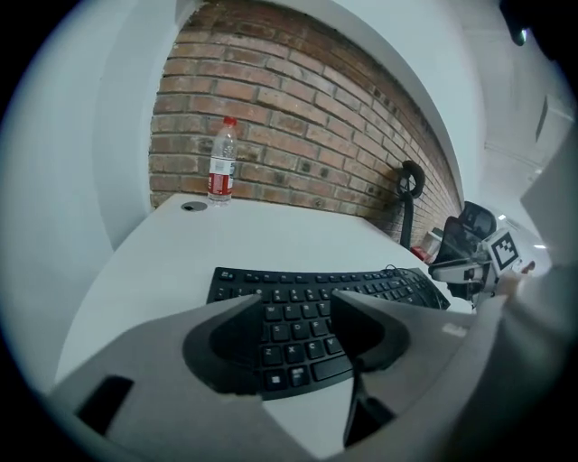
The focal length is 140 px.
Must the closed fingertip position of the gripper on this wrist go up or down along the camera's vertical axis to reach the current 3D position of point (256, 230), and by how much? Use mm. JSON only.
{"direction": "up", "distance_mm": 50}

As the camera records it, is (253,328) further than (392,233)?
No

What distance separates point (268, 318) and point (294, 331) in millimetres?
27

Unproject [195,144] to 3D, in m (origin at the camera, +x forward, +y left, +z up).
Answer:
(0.304, 0.276, 0.240)

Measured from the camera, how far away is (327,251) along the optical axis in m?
0.29

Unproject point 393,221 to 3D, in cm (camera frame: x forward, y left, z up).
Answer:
(81.5, -69.1, 5.2)

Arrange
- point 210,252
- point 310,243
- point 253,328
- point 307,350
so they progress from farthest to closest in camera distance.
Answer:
point 310,243
point 210,252
point 307,350
point 253,328

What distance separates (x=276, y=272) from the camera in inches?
6.60

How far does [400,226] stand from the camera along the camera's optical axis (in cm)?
89.2

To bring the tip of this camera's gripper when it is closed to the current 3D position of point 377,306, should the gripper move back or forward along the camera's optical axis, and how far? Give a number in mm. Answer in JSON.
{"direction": "back", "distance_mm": 55}

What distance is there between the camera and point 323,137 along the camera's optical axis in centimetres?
41.4

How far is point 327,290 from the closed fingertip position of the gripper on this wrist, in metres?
0.07

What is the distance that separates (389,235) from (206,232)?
108.6cm

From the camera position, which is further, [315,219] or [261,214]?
[315,219]

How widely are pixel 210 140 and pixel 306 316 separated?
0.46 metres

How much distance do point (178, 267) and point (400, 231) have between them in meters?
1.28

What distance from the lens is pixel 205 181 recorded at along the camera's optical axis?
14.37 inches

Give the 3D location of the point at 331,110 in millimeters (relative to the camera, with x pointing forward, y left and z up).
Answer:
(371, -134, 407)

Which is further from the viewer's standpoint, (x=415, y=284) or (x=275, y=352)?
(x=415, y=284)

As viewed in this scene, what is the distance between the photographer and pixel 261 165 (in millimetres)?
400

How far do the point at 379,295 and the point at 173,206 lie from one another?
0.47m

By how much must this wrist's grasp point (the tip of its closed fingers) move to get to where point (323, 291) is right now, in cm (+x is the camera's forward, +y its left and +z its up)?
(4.8, -3.0, -2.5)

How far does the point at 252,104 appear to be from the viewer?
0.984ft

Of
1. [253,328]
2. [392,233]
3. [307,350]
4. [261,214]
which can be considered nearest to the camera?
[253,328]

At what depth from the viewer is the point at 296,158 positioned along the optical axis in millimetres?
425

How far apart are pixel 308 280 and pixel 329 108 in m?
0.53

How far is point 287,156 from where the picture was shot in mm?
412
